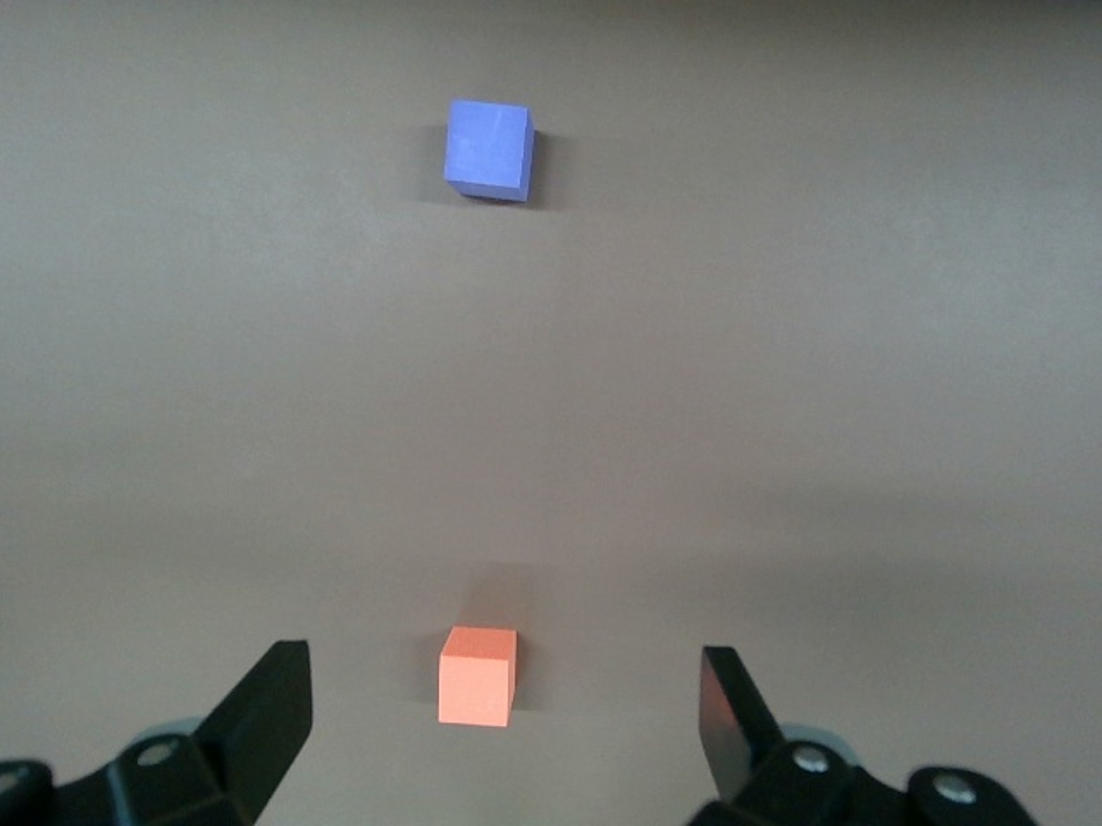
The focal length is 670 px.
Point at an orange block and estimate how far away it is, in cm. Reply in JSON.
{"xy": [477, 675], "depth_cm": 57.3}
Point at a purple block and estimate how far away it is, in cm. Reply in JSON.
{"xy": [491, 147], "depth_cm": 50.8}
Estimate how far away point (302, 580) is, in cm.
62.7
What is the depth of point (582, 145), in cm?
55.8
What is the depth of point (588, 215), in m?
0.566
